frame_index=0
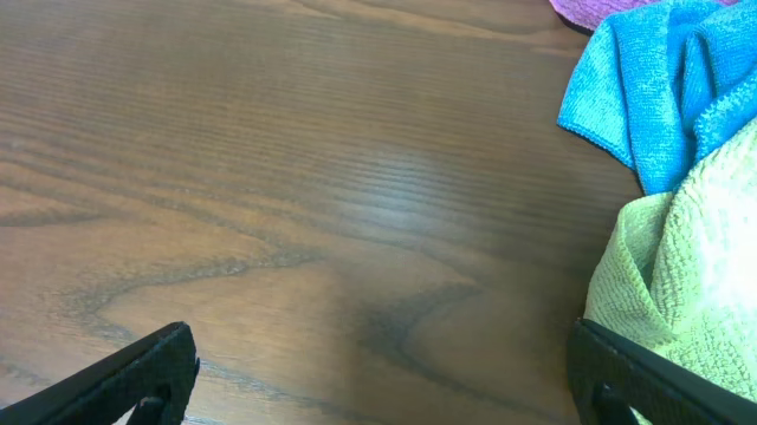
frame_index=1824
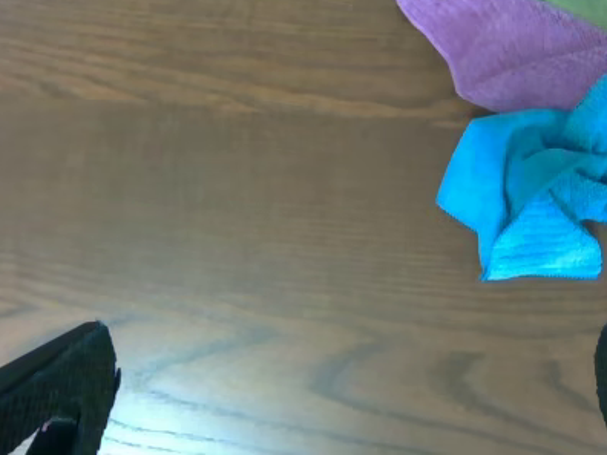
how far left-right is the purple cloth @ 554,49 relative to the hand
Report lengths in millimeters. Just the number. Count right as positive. 157
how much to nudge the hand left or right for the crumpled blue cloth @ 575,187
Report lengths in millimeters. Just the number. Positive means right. 158
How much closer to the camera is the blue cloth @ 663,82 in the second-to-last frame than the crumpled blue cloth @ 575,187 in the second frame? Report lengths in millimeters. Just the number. 150
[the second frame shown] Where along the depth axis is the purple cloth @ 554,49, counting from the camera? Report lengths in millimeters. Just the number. 383
